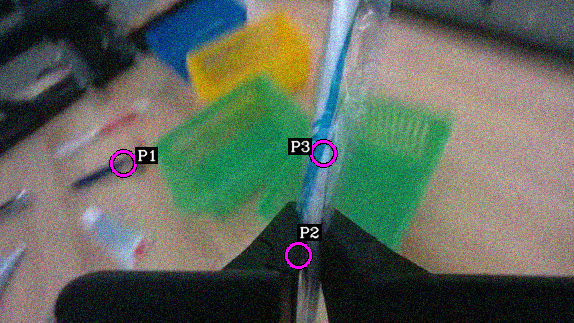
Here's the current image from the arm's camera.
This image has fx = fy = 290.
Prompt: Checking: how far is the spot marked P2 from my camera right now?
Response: ~70 mm

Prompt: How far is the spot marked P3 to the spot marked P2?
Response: ~30 mm

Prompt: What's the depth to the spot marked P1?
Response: ~406 mm

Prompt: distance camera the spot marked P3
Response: ~86 mm

